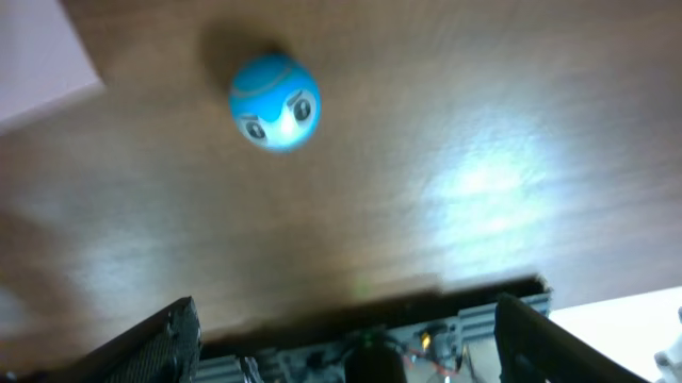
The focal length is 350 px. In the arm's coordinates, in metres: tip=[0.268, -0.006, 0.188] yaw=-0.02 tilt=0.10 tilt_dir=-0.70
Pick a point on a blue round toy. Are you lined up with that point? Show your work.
Blue round toy: at (273, 92)
Spot straight below the gripper: (319, 115)
Error right in the image ≈ -0.028 m
Error up in the image ≈ 0.030 m
Image right, in the arm's axes = (cos(yaw), sin(yaw)) = (cos(-0.02), sin(-0.02)) = (1.000, -0.020)
Image up, in the arm's axes = (-sin(yaw), cos(yaw)) = (0.020, 1.000)
Move = error right × image right + error up × image up = -0.028 × (1.000, -0.020) + 0.030 × (0.020, 1.000) = (-0.027, 0.031) m
New position = tip + move = (0.268, -0.006) + (-0.027, 0.031) = (0.241, 0.025) m
Distance to move = √((-0.027)² + 0.031²) = 0.041 m
Lined up (within 0.02 m)? 0.041 ≥ 0.02, so no
